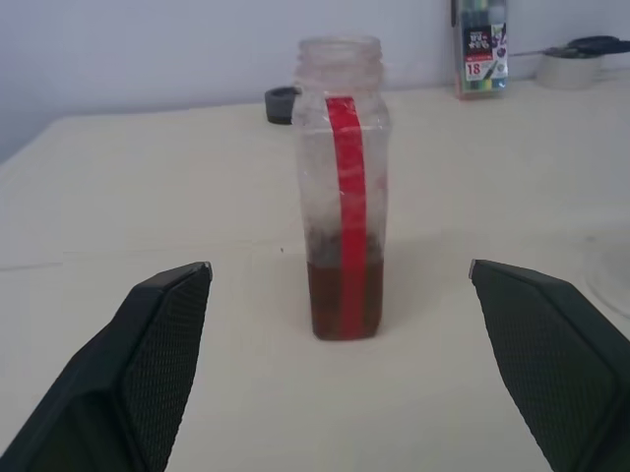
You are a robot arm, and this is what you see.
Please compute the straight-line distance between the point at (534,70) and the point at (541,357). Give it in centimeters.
74.4 cm
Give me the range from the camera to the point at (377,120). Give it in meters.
0.163 m
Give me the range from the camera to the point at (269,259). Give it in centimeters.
30.3 cm
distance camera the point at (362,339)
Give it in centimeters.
23.7 cm
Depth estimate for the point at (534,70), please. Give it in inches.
26.1 in
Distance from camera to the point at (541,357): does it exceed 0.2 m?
no
